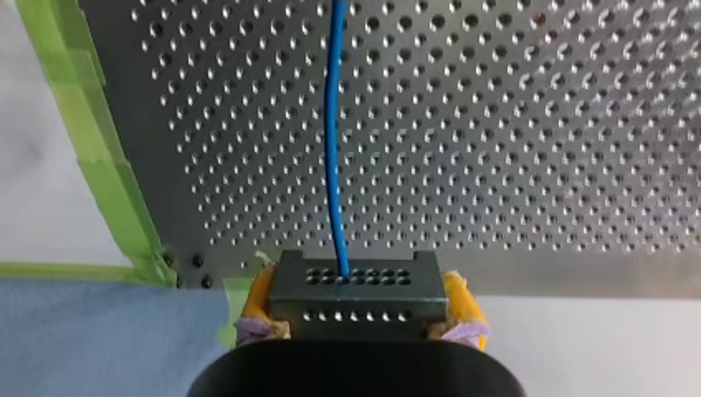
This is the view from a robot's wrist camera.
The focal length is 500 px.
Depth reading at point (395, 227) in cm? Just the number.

42.3

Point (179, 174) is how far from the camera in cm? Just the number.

40.4

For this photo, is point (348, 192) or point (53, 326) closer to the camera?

point (348, 192)

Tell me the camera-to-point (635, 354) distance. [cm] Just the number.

53.5

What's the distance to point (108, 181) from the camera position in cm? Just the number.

41.5

